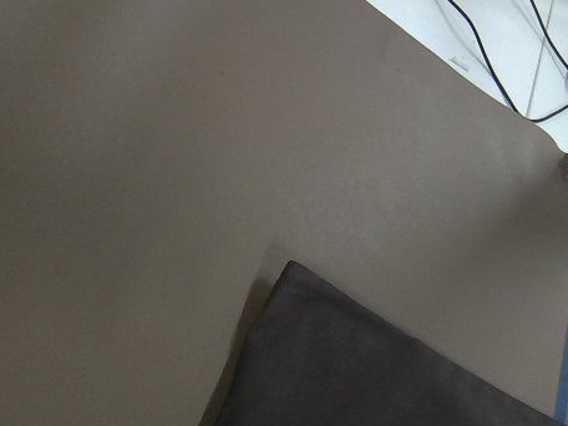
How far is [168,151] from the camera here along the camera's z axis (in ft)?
0.946

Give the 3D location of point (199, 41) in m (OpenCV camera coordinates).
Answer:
(-0.045, -0.092, 0.316)

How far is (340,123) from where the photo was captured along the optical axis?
13.42 inches

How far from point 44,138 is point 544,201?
320mm

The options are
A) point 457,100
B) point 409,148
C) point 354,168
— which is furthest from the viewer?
point 457,100

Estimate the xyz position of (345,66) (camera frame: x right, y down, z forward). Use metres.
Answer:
(0.038, -0.090, 0.357)

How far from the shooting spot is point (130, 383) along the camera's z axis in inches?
9.76

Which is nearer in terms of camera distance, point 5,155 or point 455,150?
point 5,155

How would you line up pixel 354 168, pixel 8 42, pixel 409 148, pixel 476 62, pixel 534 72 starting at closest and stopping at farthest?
pixel 8 42 → pixel 354 168 → pixel 409 148 → pixel 476 62 → pixel 534 72

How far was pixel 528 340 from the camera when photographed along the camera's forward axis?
35.4 cm

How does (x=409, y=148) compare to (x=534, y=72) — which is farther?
(x=534, y=72)

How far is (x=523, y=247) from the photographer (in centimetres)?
37.7

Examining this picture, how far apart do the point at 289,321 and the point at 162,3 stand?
0.181 metres

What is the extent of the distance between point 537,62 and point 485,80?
0.316ft

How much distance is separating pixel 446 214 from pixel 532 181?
0.089m

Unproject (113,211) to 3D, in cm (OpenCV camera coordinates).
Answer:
(-7.7, -0.1, 26.8)

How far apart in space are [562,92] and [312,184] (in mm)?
444

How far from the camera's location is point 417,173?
356 millimetres

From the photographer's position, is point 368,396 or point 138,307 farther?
point 368,396

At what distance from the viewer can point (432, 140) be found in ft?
1.216

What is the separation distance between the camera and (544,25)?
65.6 cm

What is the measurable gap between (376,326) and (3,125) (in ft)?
0.669

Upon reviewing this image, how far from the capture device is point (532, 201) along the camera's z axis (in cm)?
39.3
